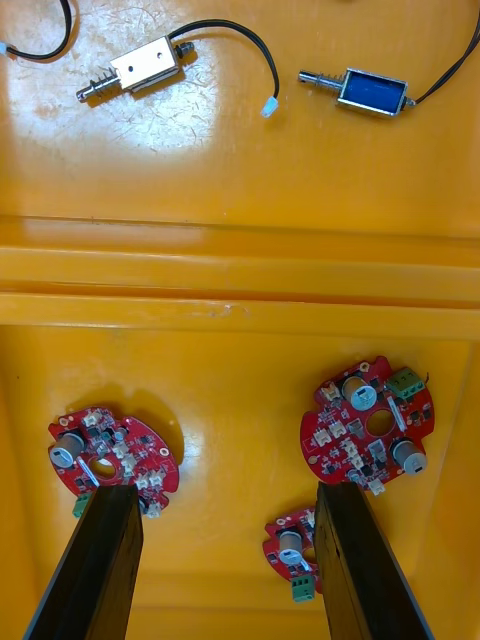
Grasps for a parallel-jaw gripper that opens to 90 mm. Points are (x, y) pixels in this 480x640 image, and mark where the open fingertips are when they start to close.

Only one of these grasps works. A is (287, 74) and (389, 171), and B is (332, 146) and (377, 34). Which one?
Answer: B

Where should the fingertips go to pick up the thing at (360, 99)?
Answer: [[336, 131], [358, 50]]

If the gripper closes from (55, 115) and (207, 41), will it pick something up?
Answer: Yes

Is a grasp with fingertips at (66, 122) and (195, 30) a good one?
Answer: Yes

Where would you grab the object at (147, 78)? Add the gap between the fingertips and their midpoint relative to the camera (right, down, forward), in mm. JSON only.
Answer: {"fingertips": [[113, 40], [144, 115]], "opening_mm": 36, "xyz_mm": [-51, -117, 197]}

